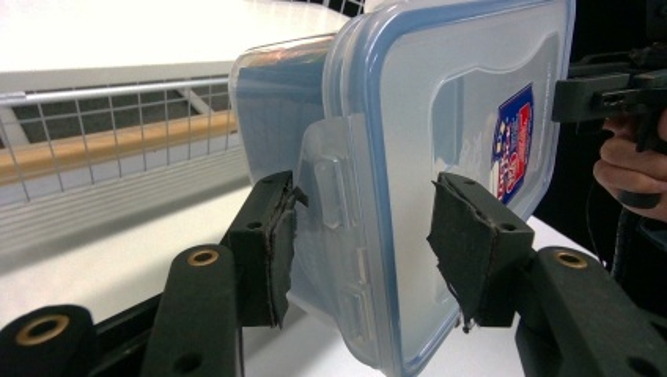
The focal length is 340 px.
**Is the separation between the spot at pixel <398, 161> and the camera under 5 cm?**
No

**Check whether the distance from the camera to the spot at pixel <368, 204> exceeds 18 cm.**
No

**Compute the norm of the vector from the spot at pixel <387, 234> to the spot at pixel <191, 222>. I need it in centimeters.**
About 29.6 cm

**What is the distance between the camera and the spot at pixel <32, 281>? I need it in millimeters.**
About 259 mm

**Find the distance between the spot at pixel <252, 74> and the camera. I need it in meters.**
About 0.120 m

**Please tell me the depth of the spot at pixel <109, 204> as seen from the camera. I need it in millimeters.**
About 334 mm

